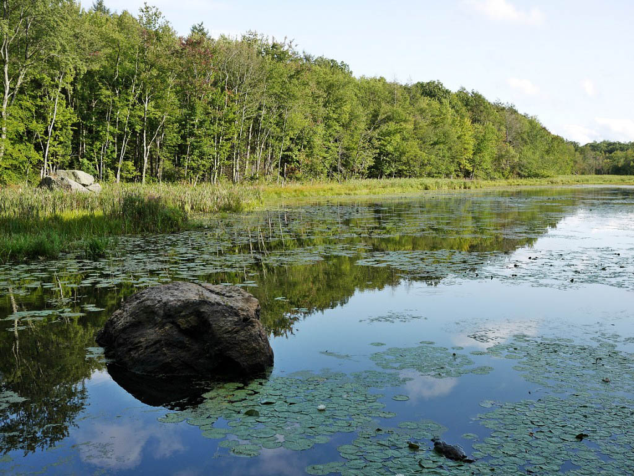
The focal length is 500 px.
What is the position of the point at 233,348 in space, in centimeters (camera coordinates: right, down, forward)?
(-85, 112, 511)

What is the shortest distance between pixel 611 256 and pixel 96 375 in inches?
425

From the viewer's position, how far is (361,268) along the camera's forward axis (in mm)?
10430

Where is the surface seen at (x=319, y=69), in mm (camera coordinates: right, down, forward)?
(244, -18909, 56344)

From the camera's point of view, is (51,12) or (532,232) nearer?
(532,232)

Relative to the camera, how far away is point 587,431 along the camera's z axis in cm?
373

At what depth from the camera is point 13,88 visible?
3100 cm

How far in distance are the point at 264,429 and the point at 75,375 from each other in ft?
7.64

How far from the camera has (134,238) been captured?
14.6 metres

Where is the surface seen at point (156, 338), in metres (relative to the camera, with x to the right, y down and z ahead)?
(-1.71, 1.07, 5.33)

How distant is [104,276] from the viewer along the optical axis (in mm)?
9477

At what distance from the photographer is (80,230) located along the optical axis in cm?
1409

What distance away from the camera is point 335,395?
4477 millimetres

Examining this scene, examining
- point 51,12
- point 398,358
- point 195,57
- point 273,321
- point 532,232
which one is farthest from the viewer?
point 195,57

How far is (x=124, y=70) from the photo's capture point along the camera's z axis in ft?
115

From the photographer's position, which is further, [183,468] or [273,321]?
[273,321]

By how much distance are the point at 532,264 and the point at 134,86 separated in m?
32.9

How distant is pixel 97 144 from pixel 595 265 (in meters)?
33.3

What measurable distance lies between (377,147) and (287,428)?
61.2m

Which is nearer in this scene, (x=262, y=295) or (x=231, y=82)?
(x=262, y=295)

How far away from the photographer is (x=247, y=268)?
1037cm

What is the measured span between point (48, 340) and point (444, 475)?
4.93m

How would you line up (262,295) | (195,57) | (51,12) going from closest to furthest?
(262,295), (51,12), (195,57)
